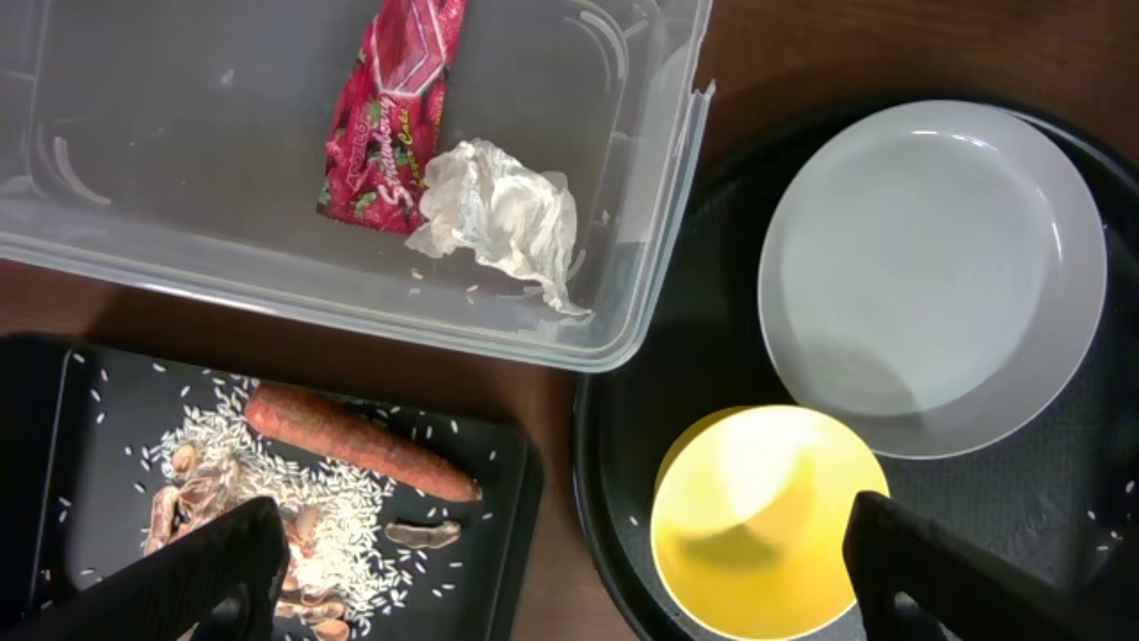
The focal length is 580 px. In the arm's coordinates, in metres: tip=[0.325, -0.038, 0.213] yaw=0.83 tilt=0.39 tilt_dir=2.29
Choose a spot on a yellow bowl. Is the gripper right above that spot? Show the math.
Yellow bowl: at (769, 469)
Spot straight below the gripper: (550, 357)
Error right in the image ≈ 0.123 m
Error up in the image ≈ -0.061 m
Image right, in the arm's axes = (cos(yaw), sin(yaw)) = (cos(0.83), sin(0.83)) = (0.675, 0.738)
Image up, in the arm's axes = (-sin(yaw), cos(yaw)) = (-0.738, 0.675)
Move = error right · image right + error up · image up = 0.123 · (0.675, 0.738) + (-0.061) · (-0.738, 0.675) = (0.128, 0.050) m
New position = tip + move = (0.325, -0.038) + (0.128, 0.050) = (0.453, 0.012) m
Distance to move = √(0.128² + 0.050²) = 0.137 m
Lined up (within 0.02 m)? 0.137 ≥ 0.02, so no
